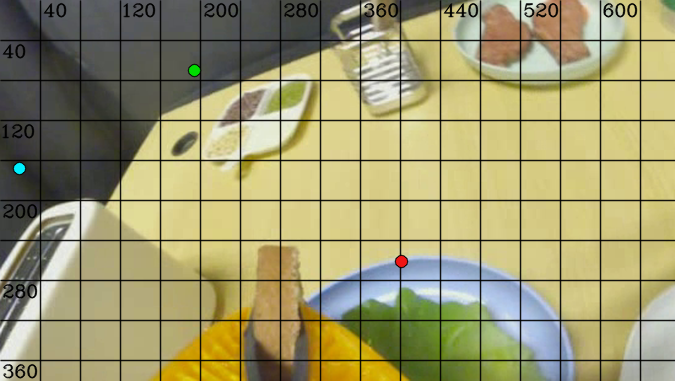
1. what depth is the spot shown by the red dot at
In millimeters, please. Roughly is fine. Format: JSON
{"result_mm": 273}
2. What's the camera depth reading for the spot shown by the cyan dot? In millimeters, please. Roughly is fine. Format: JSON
{"result_mm": 615}
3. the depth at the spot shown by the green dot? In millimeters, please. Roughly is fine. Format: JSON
{"result_mm": 741}
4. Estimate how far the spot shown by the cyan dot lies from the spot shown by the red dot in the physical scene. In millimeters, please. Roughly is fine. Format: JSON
{"result_mm": 757}
